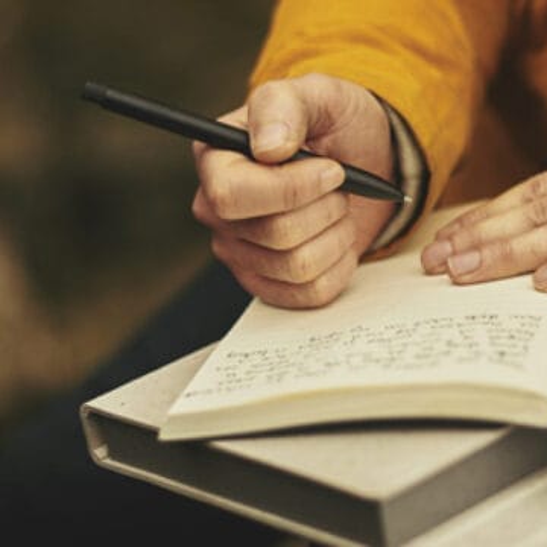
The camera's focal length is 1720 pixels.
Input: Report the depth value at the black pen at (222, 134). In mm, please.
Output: 652 mm
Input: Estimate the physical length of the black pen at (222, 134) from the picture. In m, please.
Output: 0.130 m
